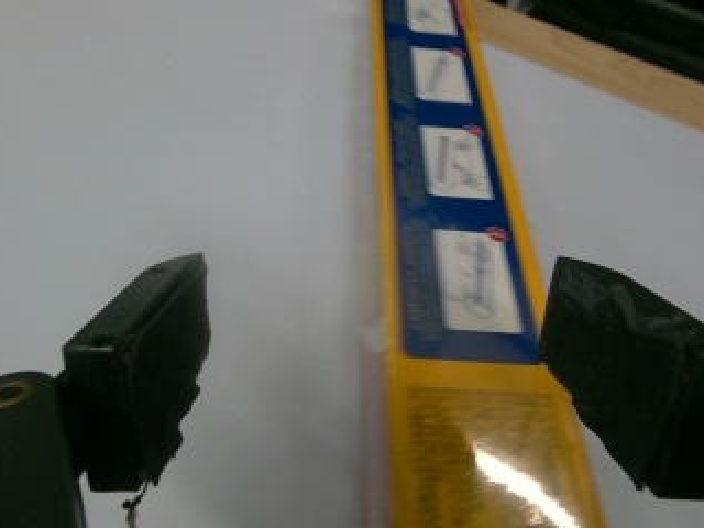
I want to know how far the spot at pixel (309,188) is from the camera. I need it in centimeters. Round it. 25
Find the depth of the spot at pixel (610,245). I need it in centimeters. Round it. 25
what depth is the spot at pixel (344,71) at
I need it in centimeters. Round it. 31
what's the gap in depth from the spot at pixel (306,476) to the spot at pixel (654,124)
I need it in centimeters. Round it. 15
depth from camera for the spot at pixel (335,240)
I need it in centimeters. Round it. 23
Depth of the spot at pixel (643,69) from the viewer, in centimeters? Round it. 41
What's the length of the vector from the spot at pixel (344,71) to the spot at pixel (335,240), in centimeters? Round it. 14
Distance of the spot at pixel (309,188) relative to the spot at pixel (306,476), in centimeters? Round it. 14
